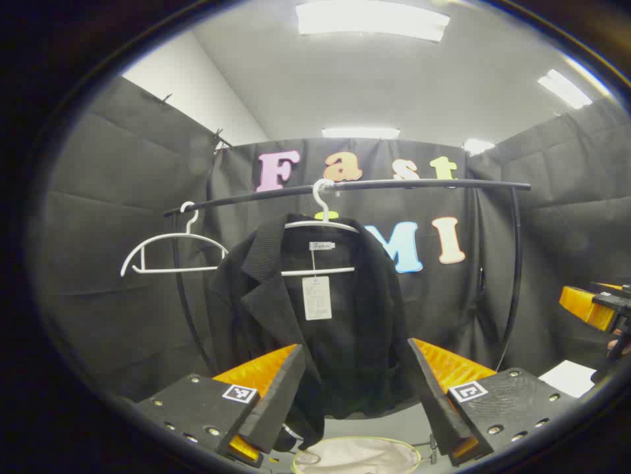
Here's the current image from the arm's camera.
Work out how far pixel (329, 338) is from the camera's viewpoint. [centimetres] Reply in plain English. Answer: Along the camera's viewing axis, pixel (329, 338) is 36.8cm out.
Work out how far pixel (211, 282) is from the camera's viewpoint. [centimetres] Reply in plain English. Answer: Along the camera's viewing axis, pixel (211, 282) is 28.0cm out.
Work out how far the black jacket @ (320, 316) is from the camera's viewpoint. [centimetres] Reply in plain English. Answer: Along the camera's viewing axis, the black jacket @ (320, 316) is 37.3cm out.
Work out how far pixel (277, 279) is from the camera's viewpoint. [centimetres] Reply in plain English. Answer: Along the camera's viewing axis, pixel (277, 279) is 28.6cm out.
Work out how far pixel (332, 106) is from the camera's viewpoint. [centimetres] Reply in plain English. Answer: Along the camera's viewing axis, pixel (332, 106) is 220.6cm out.
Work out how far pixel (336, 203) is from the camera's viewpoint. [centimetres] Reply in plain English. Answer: Along the camera's viewing axis, pixel (336, 203) is 112.1cm out.
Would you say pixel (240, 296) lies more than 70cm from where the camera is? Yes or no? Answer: No
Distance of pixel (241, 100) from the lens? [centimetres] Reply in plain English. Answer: Seen from the camera, pixel (241, 100) lies at a depth of 203.2cm.
